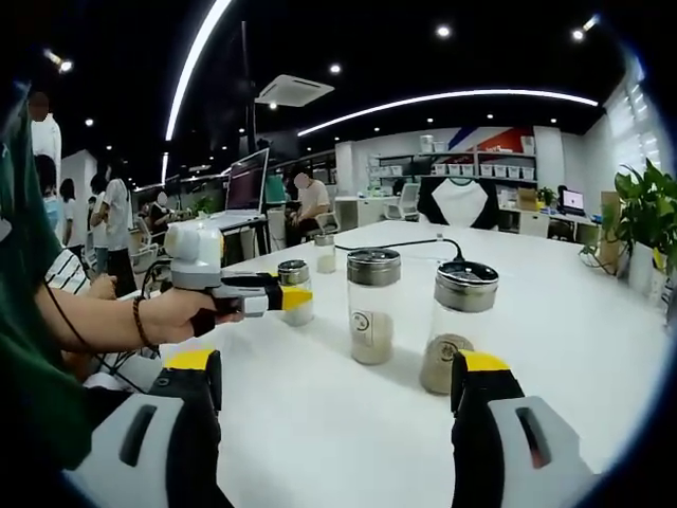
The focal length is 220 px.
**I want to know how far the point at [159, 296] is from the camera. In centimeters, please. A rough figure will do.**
19

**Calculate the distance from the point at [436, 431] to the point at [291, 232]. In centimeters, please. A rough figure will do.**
250

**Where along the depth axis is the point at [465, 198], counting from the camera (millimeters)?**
1032

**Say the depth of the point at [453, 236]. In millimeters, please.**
784

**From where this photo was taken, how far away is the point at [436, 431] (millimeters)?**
129

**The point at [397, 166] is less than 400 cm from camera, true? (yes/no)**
no

